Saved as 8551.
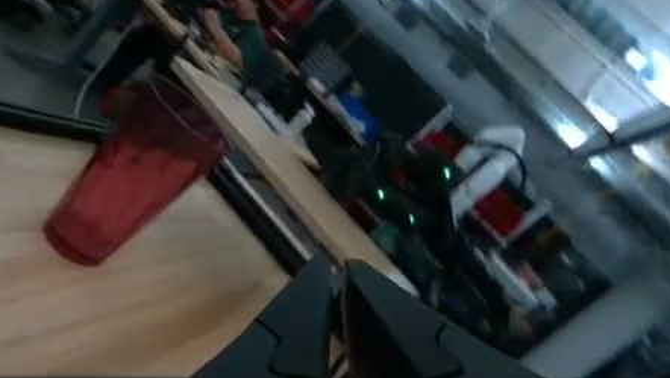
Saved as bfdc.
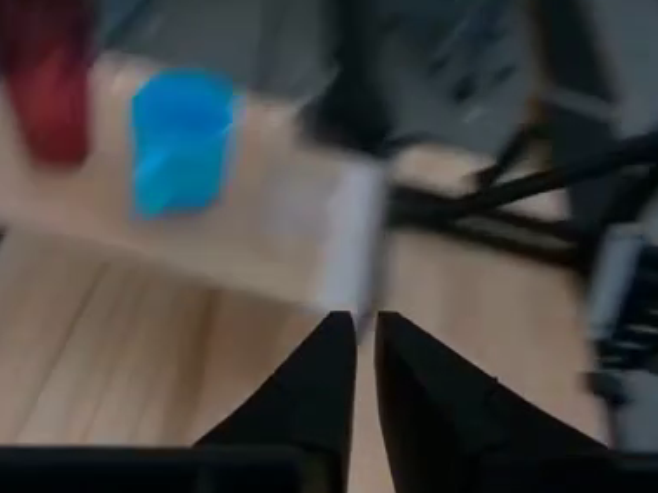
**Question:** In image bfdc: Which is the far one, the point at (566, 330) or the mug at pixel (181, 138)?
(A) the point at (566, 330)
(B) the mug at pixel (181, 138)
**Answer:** (A)

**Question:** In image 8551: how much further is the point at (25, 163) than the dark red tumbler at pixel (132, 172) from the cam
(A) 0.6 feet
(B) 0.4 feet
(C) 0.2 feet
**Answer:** (C)

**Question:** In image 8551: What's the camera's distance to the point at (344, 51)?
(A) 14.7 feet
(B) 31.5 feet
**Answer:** (A)

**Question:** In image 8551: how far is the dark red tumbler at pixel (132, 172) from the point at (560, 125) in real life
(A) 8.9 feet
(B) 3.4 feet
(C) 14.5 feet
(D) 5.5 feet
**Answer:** (C)

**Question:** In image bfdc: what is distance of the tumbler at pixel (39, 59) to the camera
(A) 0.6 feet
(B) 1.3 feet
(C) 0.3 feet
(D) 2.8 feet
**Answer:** (B)

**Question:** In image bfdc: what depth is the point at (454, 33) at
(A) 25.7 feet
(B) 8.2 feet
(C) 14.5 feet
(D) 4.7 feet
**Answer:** (B)

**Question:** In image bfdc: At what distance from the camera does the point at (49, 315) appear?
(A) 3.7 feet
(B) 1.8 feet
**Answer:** (B)

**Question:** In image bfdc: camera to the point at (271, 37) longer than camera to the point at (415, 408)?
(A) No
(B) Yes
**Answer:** (B)

